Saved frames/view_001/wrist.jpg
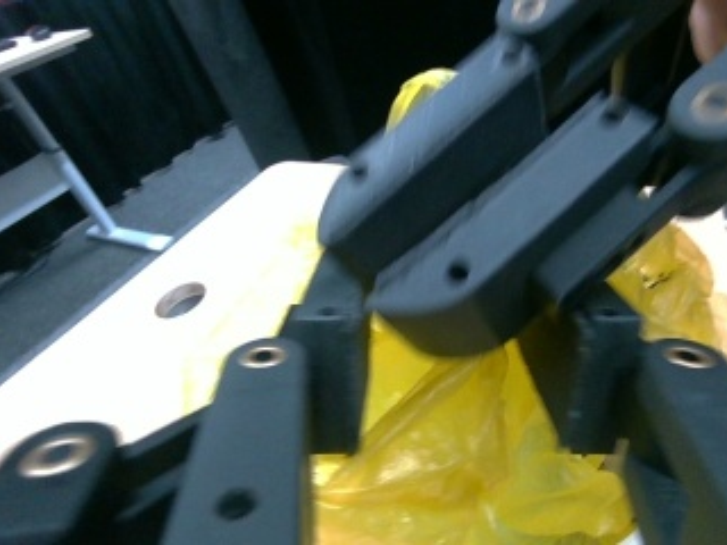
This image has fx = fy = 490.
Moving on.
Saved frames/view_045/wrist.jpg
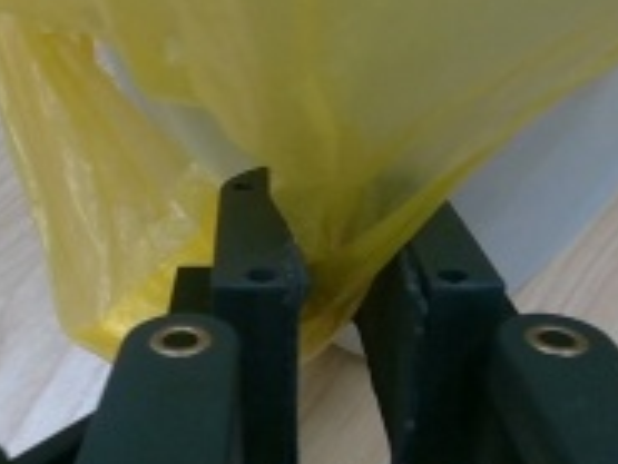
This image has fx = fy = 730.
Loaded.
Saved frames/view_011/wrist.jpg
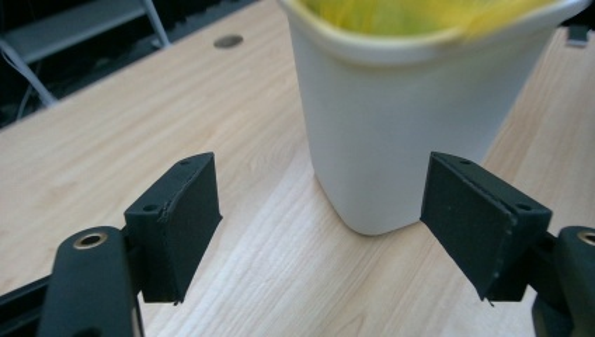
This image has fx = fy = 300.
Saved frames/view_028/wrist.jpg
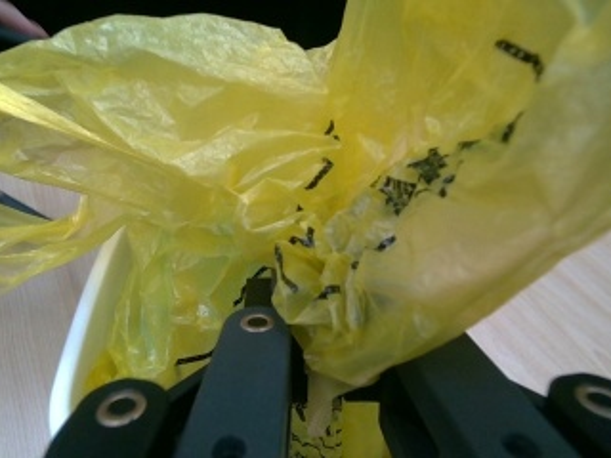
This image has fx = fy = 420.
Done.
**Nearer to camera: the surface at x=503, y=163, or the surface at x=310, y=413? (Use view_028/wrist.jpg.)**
Looks like the surface at x=503, y=163.

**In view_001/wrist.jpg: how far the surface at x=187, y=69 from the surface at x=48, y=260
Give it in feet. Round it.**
Somewhere around 4 feet.

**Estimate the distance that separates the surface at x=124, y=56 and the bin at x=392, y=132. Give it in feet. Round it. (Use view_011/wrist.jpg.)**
Just about 8 feet.

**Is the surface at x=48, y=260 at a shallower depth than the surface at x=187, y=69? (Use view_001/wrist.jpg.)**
Yep.

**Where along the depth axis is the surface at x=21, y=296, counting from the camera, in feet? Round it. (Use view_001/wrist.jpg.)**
Looks like 6 feet.

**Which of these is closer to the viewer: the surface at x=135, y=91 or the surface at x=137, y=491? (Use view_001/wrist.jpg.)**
The surface at x=137, y=491 is the nearer one.

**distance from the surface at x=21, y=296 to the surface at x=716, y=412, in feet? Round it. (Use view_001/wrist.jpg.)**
Best guess: 7 feet.

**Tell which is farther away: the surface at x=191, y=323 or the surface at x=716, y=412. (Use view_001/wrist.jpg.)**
the surface at x=191, y=323

